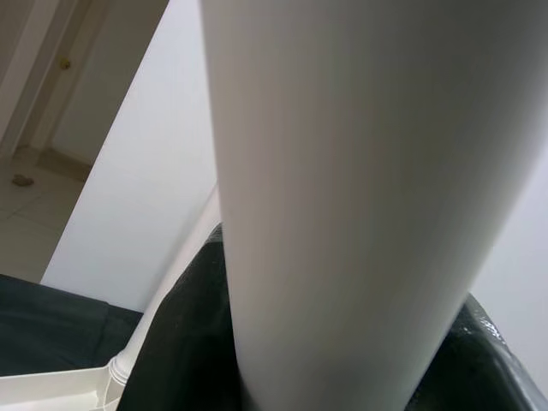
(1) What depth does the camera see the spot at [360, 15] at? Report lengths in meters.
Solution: 0.046
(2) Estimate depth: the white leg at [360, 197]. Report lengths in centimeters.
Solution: 5.5
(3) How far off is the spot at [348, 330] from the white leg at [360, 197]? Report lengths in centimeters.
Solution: 2.6
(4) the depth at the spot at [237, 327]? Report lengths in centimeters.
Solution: 6.4
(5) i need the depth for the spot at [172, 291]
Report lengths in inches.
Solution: 2.6
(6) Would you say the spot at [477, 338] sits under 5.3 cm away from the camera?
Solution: no
